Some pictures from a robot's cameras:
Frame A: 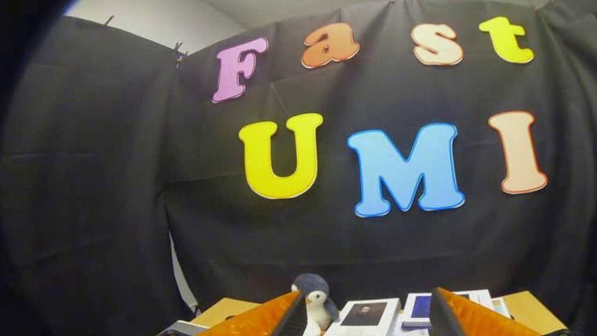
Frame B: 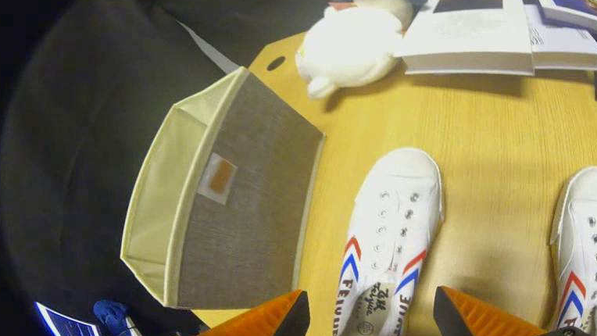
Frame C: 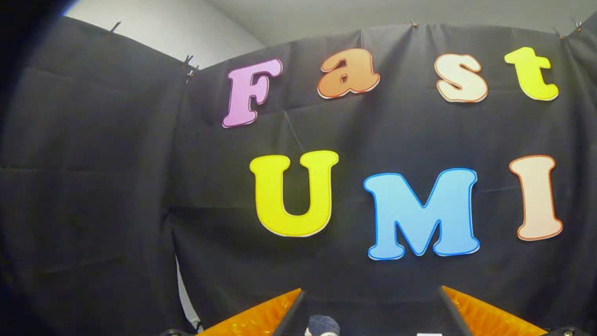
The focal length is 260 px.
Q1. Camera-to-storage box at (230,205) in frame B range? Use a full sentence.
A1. Along the camera's viewing axis, the storage box at (230,205) in frame B is 23.7cm out.

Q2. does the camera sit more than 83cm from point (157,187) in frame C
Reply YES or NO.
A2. YES

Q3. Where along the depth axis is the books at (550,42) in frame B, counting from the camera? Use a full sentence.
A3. The distance from the camera to the books at (550,42) in frame B is 16.0cm.

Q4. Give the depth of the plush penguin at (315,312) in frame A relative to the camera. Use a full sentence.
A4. In camera coordinates, the plush penguin at (315,312) in frame A has a depth of 60.1cm.

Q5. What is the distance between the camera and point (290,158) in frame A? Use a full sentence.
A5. Along the camera's viewing axis, point (290,158) in frame A is 93.8cm out.

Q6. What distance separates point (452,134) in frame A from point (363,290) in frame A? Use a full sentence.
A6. The vector from point (452,134) in frame A to point (363,290) in frame A has a length of 67.0cm.

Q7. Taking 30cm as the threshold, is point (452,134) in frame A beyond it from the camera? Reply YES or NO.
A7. YES

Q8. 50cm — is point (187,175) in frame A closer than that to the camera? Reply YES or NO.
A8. NO

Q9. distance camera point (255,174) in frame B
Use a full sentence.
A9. The camera is separated from point (255,174) in frame B by 26.6cm.

